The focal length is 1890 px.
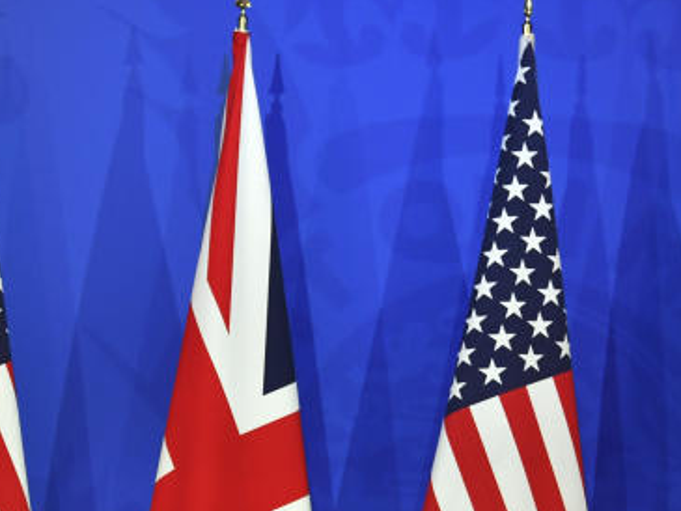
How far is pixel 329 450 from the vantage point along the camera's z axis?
15.6ft

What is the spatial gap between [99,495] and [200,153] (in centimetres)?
92

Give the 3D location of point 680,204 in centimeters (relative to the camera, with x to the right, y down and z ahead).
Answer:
(87, -13, 485)

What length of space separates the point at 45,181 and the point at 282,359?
841mm

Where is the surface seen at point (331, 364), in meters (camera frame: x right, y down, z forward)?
(-0.02, 0.28, 4.80)

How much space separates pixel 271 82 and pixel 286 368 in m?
0.83

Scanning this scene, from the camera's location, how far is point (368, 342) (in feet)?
15.8

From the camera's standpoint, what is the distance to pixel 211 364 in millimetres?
4506

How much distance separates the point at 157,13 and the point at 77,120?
350 millimetres

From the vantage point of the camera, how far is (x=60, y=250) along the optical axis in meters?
4.87

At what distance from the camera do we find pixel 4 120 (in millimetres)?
4935

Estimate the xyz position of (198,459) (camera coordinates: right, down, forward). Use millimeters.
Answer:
(-337, 486, 4472)

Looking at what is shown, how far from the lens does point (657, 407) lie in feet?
15.6

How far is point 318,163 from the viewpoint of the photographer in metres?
4.89

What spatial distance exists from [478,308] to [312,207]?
0.58 meters

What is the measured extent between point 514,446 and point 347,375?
1.79ft

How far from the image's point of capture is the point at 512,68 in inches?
194

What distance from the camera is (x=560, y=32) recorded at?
495 cm
